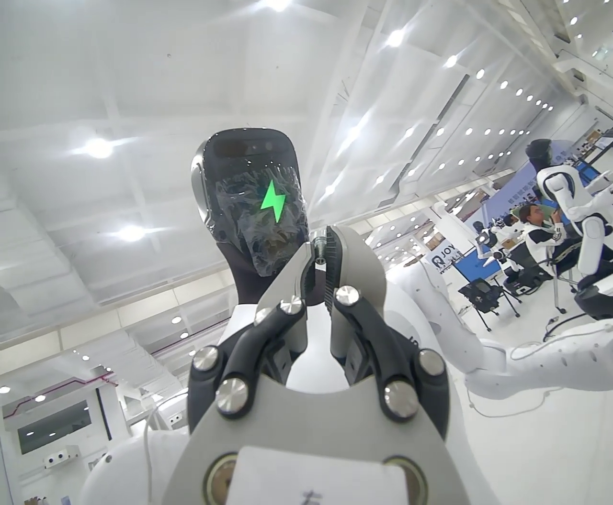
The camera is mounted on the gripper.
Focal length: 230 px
The camera depth at the point at <212, 300> is 4.98 m.
Ranking the point at <235, 19> and the point at <479, 176> by depth, the farther comes out as the point at <479, 176>.
Out of the point at <151, 318> and the point at <370, 205>, closest to the camera is the point at <151, 318>.
In camera coordinates, the point at <358, 16> has a depth of 3.13 m.
Measured from the camera, the point at <300, 44> is 3.12 m away.
The distance from the point at <479, 176> to the point at <370, 205> is 3.87 m.
